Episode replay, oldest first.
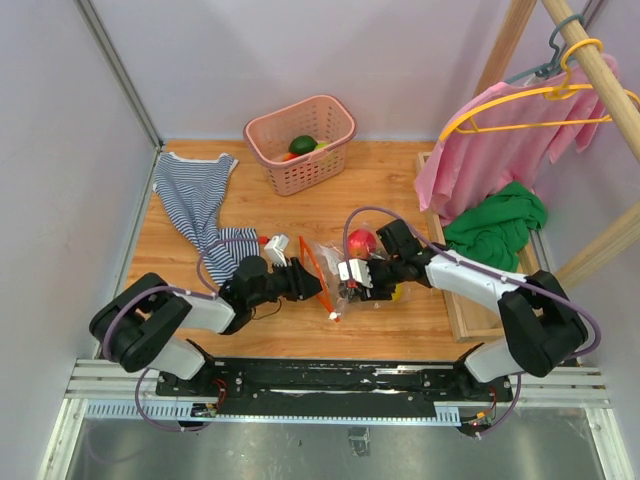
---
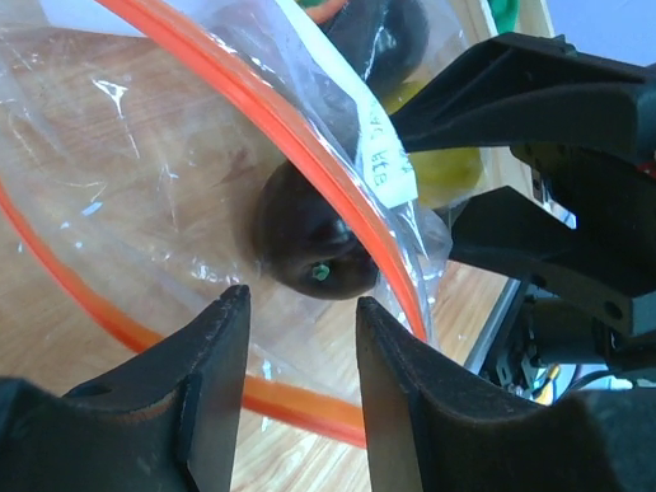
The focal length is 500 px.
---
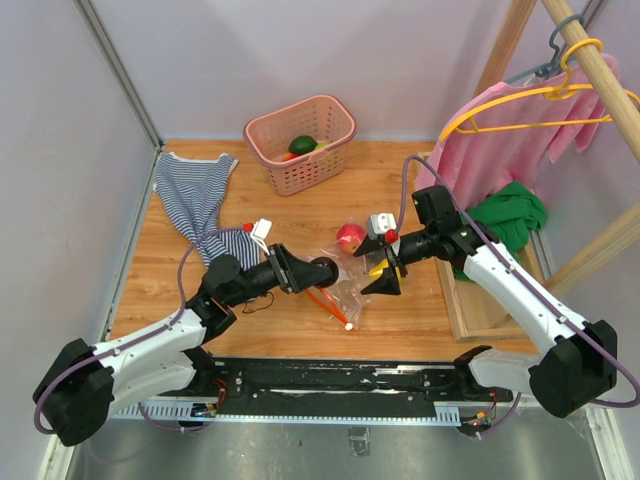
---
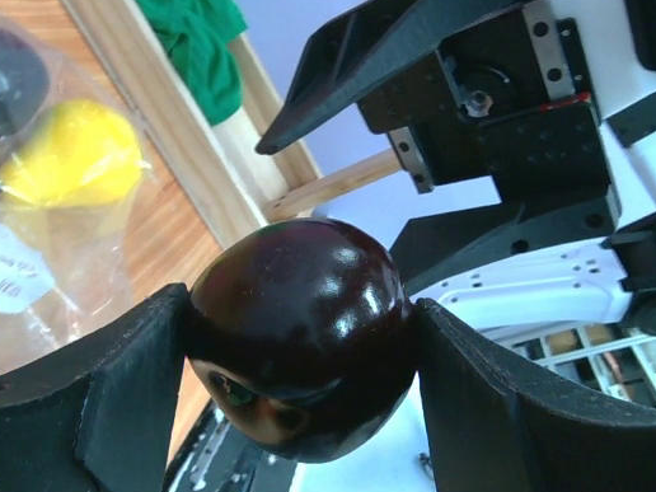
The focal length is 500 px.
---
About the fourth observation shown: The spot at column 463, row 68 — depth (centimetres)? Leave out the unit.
22

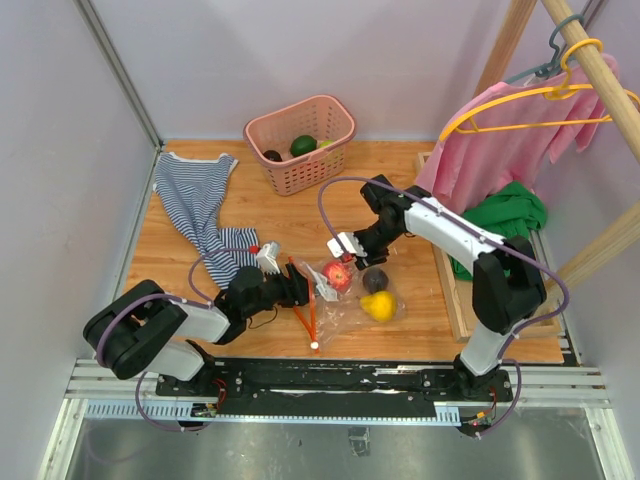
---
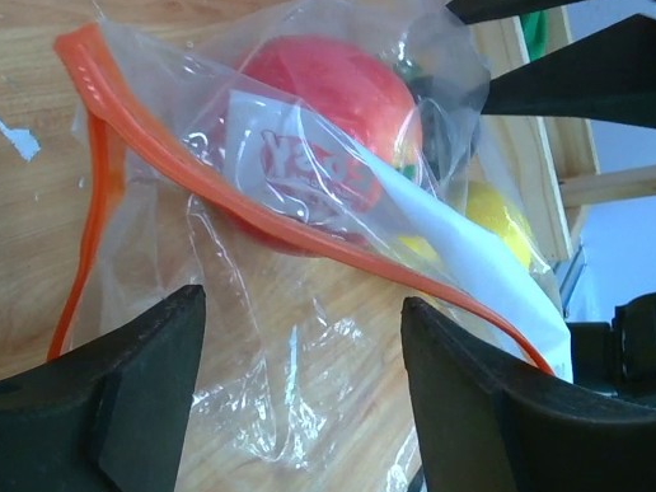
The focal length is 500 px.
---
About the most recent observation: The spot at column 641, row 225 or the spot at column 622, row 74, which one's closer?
spot at column 622, row 74

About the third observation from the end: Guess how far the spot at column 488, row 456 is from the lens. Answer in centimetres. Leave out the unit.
8

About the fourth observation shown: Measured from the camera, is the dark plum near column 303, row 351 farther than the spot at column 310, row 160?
No.

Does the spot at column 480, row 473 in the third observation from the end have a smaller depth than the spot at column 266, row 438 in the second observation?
Yes.

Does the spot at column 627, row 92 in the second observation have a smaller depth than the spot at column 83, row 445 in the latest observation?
No.

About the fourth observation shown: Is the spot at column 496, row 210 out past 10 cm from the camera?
Yes.

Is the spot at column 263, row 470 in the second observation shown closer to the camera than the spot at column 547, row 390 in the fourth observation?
No.

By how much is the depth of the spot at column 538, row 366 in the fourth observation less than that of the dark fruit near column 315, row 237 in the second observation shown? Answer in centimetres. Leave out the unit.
10

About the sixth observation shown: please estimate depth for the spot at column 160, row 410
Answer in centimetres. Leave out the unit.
10

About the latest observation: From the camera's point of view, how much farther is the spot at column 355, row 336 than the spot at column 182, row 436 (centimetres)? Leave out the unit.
14

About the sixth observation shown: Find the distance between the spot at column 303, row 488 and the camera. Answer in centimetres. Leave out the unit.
22

